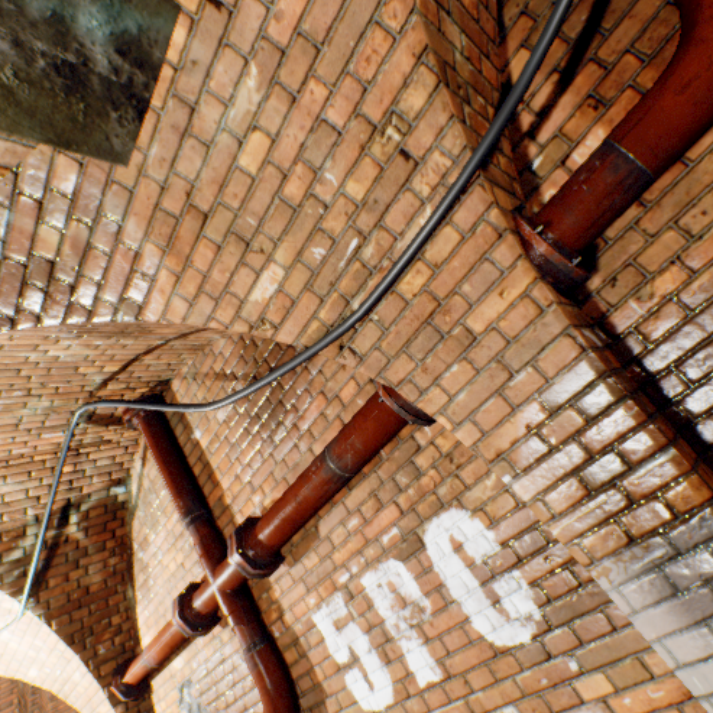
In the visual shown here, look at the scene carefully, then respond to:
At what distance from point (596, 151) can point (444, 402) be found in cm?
100

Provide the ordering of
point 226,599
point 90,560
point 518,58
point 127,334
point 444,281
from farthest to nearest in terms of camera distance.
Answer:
1. point 90,560
2. point 226,599
3. point 127,334
4. point 518,58
5. point 444,281

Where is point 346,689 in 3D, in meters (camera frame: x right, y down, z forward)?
(-0.06, 1.94, 2.57)

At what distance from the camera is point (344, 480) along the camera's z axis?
93.8 inches

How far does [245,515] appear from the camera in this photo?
10.3 feet

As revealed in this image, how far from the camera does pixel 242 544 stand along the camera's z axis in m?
2.78

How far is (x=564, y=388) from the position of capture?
5.14ft

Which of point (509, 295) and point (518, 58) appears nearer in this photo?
point (509, 295)

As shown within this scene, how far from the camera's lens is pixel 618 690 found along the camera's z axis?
5.54 feet

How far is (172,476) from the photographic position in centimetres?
339

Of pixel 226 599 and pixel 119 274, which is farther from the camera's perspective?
pixel 226 599

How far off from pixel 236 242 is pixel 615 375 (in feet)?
4.87

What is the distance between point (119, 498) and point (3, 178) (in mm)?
3247

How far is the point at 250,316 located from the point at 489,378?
1.04 meters

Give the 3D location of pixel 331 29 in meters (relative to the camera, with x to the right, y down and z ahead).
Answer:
(-0.08, -1.01, 1.51)

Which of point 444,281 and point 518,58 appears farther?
point 518,58

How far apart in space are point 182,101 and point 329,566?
236cm

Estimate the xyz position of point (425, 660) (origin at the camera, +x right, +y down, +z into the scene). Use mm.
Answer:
(347, 1527, 2226)

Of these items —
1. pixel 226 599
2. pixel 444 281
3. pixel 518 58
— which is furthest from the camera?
pixel 226 599

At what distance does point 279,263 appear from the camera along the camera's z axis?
1.91 metres

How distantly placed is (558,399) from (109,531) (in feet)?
13.9

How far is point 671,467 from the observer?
4.60 ft

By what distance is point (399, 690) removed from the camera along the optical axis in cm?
233
